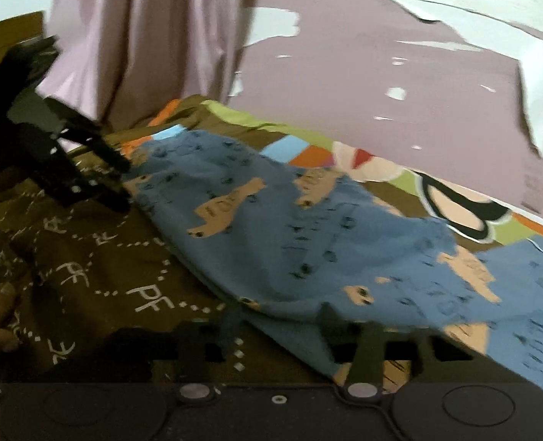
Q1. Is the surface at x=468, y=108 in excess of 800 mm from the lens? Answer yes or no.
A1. No

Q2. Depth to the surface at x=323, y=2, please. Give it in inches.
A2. 15.9

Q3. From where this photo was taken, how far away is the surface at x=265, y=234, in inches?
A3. 9.6

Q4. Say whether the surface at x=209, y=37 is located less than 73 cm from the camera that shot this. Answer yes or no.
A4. Yes

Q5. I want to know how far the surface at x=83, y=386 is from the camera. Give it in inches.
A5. 1.7

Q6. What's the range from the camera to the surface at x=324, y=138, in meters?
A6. 0.461

